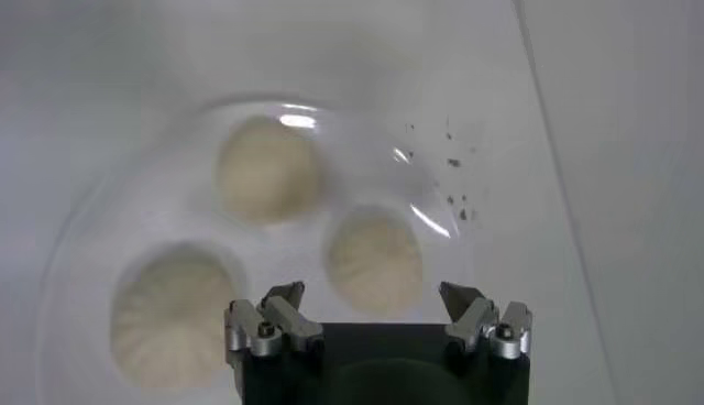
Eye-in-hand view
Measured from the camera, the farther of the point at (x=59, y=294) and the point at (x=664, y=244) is the point at (x=664, y=244).
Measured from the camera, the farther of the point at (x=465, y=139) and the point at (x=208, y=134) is the point at (x=465, y=139).
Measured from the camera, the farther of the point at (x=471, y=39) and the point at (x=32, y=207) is the point at (x=471, y=39).
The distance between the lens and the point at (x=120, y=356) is 245 millimetres.
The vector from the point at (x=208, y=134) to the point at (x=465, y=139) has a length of 239 millimetres.
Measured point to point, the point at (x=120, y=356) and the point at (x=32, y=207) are 117 millimetres apart.
